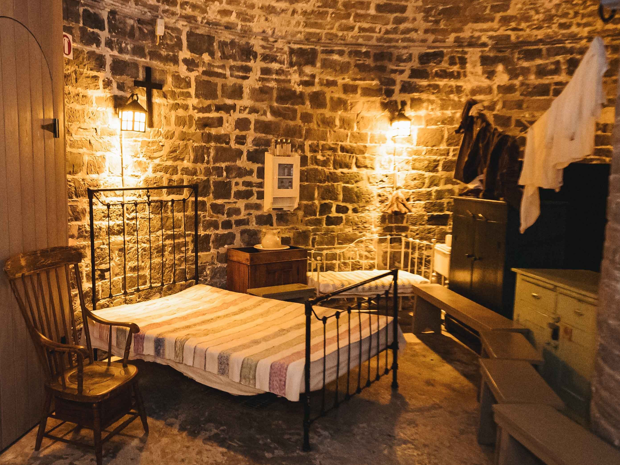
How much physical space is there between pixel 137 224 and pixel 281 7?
2764mm

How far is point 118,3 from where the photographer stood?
4.20 metres

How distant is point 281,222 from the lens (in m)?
6.16

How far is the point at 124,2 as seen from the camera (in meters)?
4.24

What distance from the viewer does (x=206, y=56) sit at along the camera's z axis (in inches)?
206

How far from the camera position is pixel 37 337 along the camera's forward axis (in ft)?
8.86

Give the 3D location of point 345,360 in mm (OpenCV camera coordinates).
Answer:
(204, 861, 3585)

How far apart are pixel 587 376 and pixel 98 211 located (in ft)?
12.2

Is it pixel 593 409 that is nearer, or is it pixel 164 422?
pixel 593 409

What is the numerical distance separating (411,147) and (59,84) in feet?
14.8

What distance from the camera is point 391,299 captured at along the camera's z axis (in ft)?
19.5

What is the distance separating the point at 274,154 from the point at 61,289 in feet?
10.6

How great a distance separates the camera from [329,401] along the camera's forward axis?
3998mm

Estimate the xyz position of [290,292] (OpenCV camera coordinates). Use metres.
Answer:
(-0.24, 0.61, 5.36)

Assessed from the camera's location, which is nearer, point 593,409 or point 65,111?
point 593,409

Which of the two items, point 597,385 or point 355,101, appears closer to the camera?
point 597,385

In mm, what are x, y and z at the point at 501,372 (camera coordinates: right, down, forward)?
(1107, 845, 3393)

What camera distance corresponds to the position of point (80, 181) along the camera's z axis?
4.02 meters

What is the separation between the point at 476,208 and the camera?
5438 millimetres

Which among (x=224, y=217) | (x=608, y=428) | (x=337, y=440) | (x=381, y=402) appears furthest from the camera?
(x=224, y=217)

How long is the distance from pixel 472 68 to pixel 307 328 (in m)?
4.78

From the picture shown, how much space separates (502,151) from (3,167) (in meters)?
4.56

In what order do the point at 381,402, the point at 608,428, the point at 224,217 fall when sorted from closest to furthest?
the point at 608,428 → the point at 381,402 → the point at 224,217
